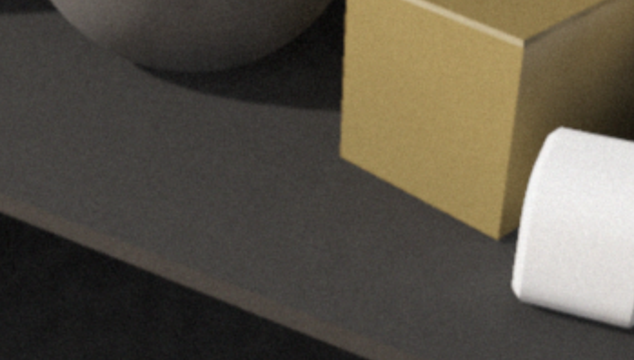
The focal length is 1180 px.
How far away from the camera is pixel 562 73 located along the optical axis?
1.035 ft

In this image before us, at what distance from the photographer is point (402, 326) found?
0.297 meters

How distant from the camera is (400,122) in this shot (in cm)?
33.7

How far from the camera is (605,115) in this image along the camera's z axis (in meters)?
0.345
